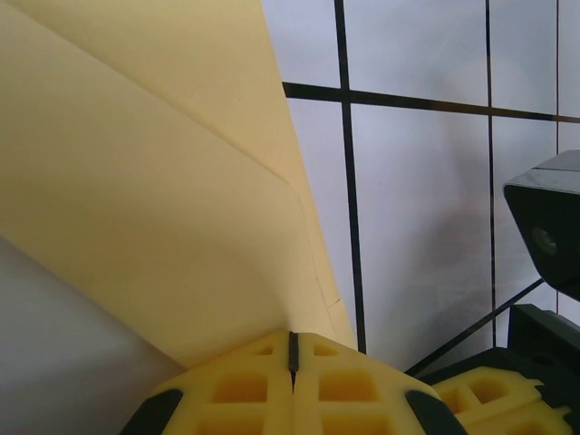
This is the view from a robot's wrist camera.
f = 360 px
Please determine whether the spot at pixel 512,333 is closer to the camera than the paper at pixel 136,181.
No
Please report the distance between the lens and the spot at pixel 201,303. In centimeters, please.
8.0 centimeters
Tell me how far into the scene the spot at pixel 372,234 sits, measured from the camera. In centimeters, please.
11.7 centimeters
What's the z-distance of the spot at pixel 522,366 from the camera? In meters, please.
0.119 meters
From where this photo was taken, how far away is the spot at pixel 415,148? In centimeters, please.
13.1 centimeters
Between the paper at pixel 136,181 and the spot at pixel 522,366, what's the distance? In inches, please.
5.2 inches
